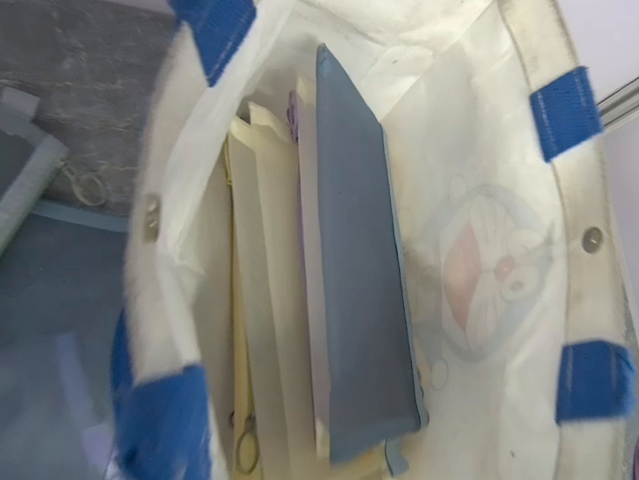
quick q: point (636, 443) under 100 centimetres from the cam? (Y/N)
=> Y.
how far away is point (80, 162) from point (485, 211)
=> I get 0.293 metres.
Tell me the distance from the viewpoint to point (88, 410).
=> Approximately 0.312 metres.
